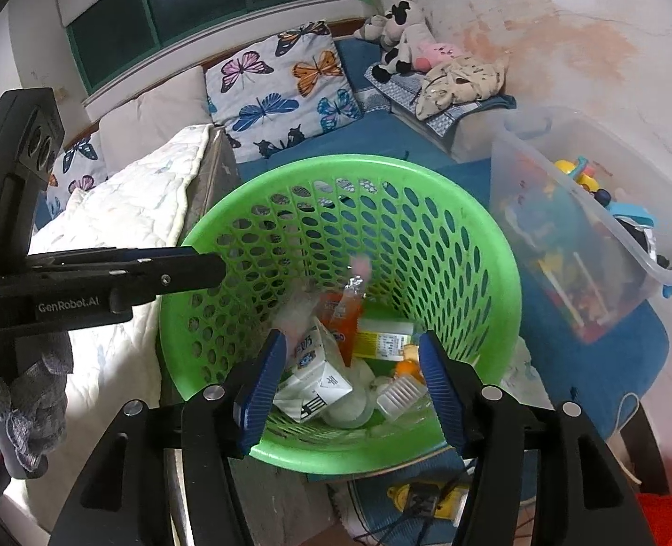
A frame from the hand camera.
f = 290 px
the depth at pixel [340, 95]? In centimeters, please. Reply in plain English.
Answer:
From the lens, pixel [340, 95] is about 101.2 cm away.
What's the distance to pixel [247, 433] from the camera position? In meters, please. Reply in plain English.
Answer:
The depth of pixel [247, 433] is 0.070 m.
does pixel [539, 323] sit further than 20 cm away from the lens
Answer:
yes
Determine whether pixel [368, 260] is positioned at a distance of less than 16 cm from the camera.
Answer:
no
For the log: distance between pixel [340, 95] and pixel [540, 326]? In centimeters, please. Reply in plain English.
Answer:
Pixel [340, 95] and pixel [540, 326] sit about 106.9 cm from each other.
